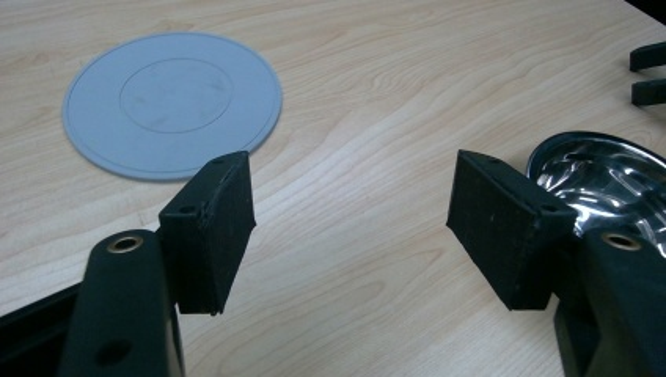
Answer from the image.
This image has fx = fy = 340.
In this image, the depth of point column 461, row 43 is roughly 36.6 centimeters.
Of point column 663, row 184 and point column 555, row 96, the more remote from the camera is point column 555, row 96.
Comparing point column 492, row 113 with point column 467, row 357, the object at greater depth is point column 492, row 113.
